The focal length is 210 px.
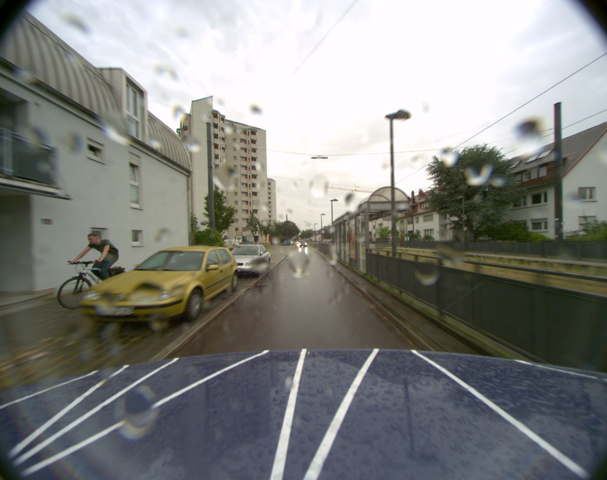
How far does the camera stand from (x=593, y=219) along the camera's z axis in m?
20.5

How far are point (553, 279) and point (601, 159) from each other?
24972 millimetres

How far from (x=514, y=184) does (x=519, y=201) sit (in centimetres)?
188

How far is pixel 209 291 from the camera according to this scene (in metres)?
4.92

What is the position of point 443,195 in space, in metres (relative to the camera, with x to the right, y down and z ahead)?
(19.35, -6.49, 29.70)

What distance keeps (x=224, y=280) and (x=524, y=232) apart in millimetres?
30180

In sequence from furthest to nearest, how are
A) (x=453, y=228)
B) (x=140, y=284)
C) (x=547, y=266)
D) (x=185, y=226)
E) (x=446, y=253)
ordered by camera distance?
(x=453, y=228), (x=446, y=253), (x=185, y=226), (x=547, y=266), (x=140, y=284)

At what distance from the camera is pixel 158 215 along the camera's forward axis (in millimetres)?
10242

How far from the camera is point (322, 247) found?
25725mm

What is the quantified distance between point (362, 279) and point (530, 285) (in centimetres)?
527

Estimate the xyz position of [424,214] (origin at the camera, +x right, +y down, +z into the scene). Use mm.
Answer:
(24184, -5636, 42899)

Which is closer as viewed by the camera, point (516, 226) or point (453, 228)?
point (516, 226)

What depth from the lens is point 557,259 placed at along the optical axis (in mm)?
11170

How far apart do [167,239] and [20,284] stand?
5.54 meters

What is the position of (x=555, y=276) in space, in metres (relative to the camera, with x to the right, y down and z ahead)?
(9.64, 1.30, 8.18)

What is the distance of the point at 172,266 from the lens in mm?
5611

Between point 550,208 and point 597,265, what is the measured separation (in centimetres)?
1830

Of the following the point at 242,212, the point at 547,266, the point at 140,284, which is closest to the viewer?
the point at 140,284

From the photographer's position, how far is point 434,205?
91.9 ft

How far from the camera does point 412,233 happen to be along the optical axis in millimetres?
48250

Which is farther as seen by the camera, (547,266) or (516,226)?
(516,226)

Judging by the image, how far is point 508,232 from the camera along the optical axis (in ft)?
75.6

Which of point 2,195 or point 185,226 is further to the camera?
point 185,226
